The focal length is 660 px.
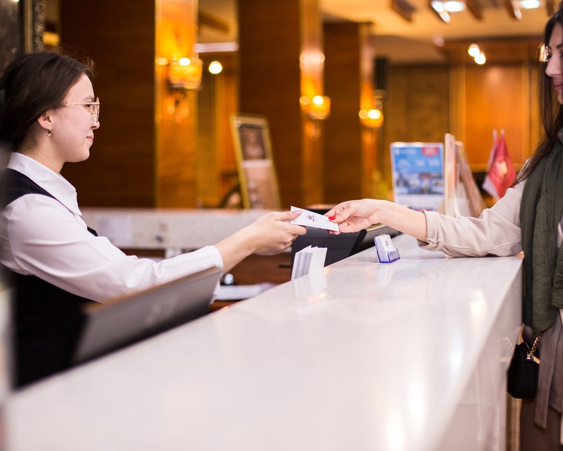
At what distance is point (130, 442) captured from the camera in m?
0.63

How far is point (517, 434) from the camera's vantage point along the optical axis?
7.48 feet

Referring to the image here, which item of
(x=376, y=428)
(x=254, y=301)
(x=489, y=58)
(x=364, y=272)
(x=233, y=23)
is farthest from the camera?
(x=489, y=58)

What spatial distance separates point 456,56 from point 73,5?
34.0 ft

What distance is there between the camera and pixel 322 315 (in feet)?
3.70

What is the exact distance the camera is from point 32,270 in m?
1.57

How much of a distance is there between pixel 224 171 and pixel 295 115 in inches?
244

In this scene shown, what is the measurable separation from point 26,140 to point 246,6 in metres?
7.60

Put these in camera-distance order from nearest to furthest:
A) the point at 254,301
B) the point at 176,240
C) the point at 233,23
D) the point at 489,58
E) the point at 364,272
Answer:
the point at 254,301
the point at 364,272
the point at 176,240
the point at 233,23
the point at 489,58

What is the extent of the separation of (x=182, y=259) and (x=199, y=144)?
45.7ft

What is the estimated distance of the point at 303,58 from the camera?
8844 mm

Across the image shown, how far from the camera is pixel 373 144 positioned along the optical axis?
13.3 metres

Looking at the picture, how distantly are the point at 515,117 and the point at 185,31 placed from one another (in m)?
10.7

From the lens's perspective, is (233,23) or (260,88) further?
(233,23)

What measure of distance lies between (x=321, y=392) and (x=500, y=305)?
615 millimetres

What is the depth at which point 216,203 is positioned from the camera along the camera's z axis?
10648 mm

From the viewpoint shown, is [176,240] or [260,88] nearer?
[176,240]

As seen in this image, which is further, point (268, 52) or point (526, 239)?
point (268, 52)

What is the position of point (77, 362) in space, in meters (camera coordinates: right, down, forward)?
(-0.27, 0.18, 0.87)

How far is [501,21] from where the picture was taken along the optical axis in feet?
39.0

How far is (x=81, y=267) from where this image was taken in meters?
1.55

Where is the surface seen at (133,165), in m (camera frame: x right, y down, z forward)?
(-1.51, -0.61, 6.75)

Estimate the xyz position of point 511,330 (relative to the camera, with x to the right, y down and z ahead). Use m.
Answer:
(0.55, 0.25, 1.57)
